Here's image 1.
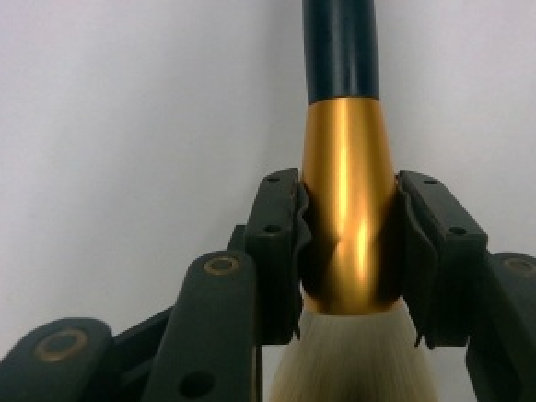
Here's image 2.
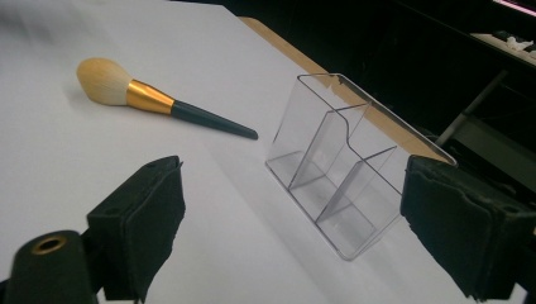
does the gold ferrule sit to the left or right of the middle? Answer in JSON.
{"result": "left"}
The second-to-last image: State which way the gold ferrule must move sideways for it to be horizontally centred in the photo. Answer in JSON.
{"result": "left"}
